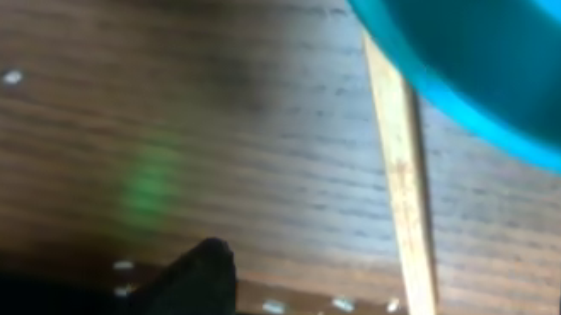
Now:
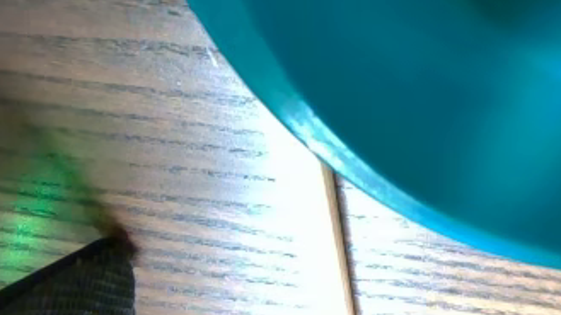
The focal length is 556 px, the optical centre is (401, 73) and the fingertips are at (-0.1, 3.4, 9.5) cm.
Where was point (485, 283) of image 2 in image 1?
[539, 217]
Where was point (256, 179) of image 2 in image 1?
[354, 119]
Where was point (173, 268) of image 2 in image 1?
[282, 200]
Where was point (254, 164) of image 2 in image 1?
[354, 105]
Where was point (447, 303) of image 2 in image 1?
[507, 237]
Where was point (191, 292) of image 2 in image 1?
[296, 223]
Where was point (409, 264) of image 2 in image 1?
[476, 198]
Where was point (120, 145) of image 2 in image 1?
[250, 89]
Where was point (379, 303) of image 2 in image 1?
[450, 237]
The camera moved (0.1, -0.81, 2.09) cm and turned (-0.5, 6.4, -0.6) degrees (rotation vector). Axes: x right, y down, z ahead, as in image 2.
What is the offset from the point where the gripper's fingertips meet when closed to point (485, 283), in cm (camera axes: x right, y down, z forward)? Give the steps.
Same point in image 1: (539, 217)
Lens distortion: small
Without the rotation = (539, 217) rotated by (0.5, -6.4, 0.6) degrees = (473, 210)
Parallax in y = 210 − 283 = -73 px
Pixels from centre = 210 − 73 = 137 px
Depth = (focal length × move down − pixels from centre × move ahead) ÷ parallax = (556 × (-0.81) − 137 × 2.09) ÷ (-73) = (-450.36 − 286.33) ÷ (-73) = -736.69 ÷ (-73) = 10.1 cm
Right of the camera = (x − centre x) × depth ÷ focal length = (485 − 401) × 10.1 ÷ 556 = 1.5 cm
Down from the camera = (y − centre y) × depth ÷ focal length = (283 − 73) × 10.1 ÷ 556 = 3.8 cm
Offset = (right, down, depth) − fingertips = (1.5, 3.8, 10.1) − (-0.1, 3.4, 9.5) = (1.6, 0.4, 0.6) cm
Would the fingertips close on that exact spot? yes
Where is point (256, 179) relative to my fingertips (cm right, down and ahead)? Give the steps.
Same point in image 1: (354, 119)
Lens distortion: small
Without the rotation = (354, 119) rotated by (0.5, -6.4, 0.6) degrees = (290, 114)
Parallax in y = 114 − 179 = -65 px
Pixels from centre = 114 − 73 = 41 px
Depth = (focal length × move down − pixels from centre × move ahead) ÷ parallax = (556 × (-0.81) − 41 × 2.09) ÷ (-65) = (-450.36 − 85.69) ÷ (-65) = -536.05 ÷ (-65) = 8.2 cm
Right of the camera = (x − centre x) × depth ÷ focal length = (256 − 401) × 8.2 ÷ 556 = -2.1 cm
Down from the camera = (y − centre y) × depth ÷ focal length = (179 − 73) × 8.2 ÷ 556 = 1.6 cm
Offset = (right, down, depth) − fingertips = (-2.1, 1.6, 8.2) − (-0.1, 3.4, 9.5) = (-2.0, -1.8, -1.3) cm
Would the fingertips close on that exact spot? no
